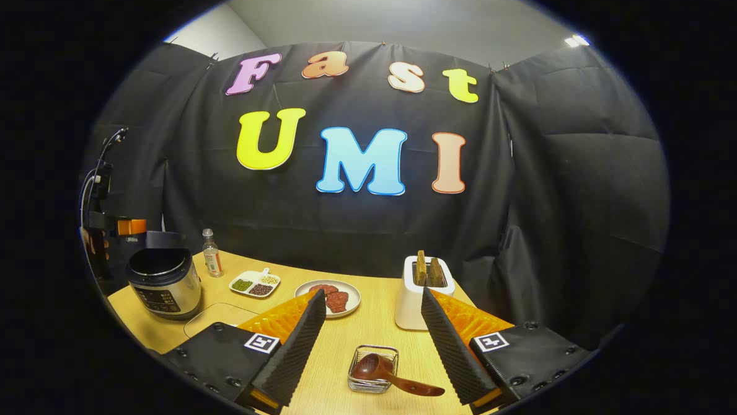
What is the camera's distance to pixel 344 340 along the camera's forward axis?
370 mm

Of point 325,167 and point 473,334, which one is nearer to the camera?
point 473,334

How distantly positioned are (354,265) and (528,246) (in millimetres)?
794

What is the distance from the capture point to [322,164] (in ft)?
2.69

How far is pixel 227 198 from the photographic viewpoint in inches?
31.22

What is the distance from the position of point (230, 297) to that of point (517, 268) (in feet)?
3.59

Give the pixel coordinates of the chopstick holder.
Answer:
(356, 386)

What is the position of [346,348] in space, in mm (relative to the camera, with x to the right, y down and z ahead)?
(-51, 358, 338)

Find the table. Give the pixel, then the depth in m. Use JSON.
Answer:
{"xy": [372, 304], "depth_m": 0.544}

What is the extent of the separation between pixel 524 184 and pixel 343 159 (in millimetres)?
853

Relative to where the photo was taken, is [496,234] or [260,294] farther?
[496,234]

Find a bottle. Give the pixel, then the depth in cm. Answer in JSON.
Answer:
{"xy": [211, 252], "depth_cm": 51.0}

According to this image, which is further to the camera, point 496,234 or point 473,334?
point 496,234

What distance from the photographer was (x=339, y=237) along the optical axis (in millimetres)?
844

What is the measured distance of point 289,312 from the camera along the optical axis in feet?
0.32

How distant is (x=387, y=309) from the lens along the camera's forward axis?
514mm

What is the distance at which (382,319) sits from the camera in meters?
0.47

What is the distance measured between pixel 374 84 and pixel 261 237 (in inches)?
39.00

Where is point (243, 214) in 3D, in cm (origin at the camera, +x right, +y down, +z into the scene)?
(-58.6, 3.5, 80.3)

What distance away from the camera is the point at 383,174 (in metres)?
0.84
